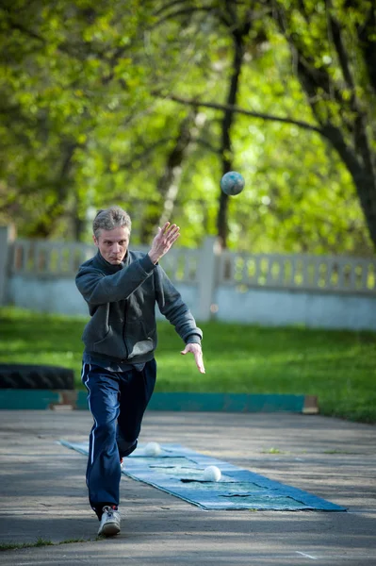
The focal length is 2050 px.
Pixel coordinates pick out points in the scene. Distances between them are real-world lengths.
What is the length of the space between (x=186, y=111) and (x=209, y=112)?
1278cm

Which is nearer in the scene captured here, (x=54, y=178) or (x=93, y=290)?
(x=93, y=290)

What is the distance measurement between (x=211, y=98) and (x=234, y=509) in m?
43.9

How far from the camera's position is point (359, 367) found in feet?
99.6

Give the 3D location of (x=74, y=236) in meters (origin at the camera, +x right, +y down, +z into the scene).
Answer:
(-4.20, -1.73, 76.25)

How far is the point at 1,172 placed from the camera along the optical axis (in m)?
54.4

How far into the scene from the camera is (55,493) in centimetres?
1345

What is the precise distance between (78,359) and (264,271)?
1565cm

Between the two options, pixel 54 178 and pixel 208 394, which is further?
pixel 54 178

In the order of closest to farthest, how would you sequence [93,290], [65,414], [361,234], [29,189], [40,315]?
1. [93,290]
2. [65,414]
3. [40,315]
4. [29,189]
5. [361,234]

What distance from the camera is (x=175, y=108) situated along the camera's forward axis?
6194 cm

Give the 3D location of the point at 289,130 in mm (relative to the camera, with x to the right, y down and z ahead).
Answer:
(3180, -4755, 64187)

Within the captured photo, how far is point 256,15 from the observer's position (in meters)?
40.1

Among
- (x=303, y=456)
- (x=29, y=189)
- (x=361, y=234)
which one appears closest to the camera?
(x=303, y=456)

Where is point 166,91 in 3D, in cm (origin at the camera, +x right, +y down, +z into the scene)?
(-39, -343, 3687)

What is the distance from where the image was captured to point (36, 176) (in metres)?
56.4

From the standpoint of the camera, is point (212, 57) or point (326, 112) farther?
point (212, 57)

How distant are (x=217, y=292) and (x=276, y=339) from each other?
7641 mm

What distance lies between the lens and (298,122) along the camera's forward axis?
3525 centimetres

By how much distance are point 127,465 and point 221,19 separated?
27131 millimetres

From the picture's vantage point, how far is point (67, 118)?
153ft

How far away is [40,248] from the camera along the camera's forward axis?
160 feet

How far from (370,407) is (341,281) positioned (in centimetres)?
2194
